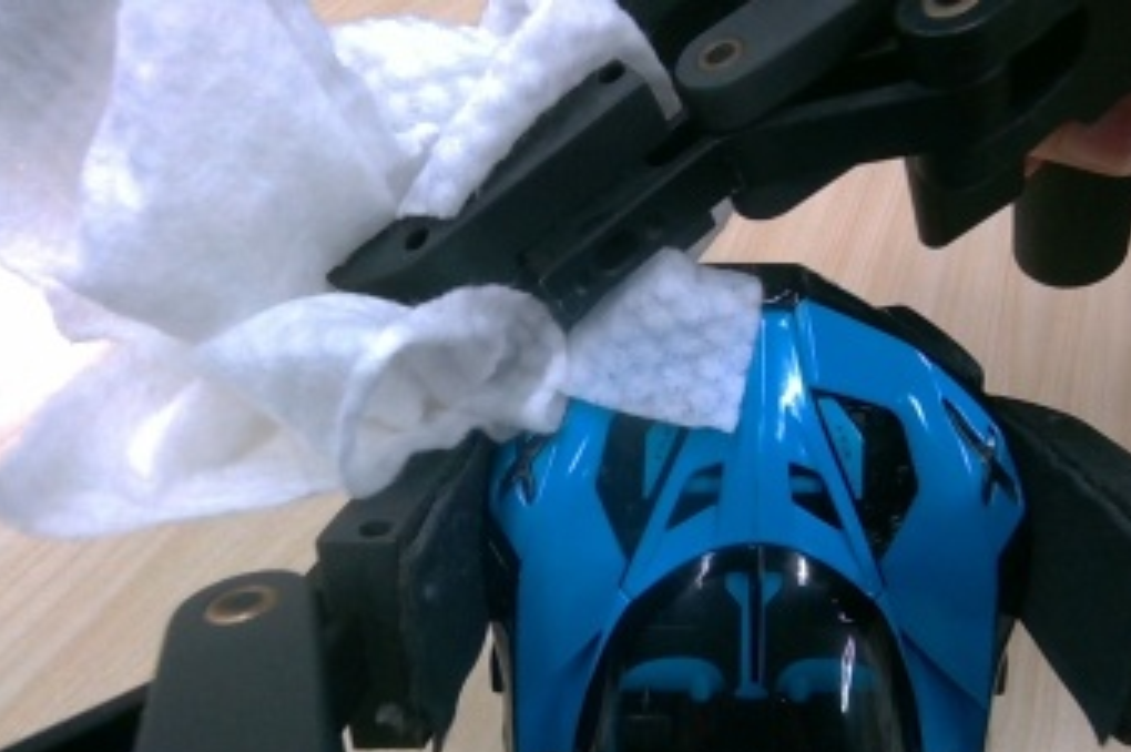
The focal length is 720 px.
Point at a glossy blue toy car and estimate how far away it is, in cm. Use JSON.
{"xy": [750, 637], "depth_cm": 7.5}
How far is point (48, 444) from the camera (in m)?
0.071
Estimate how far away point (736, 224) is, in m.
0.308
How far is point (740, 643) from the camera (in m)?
0.075
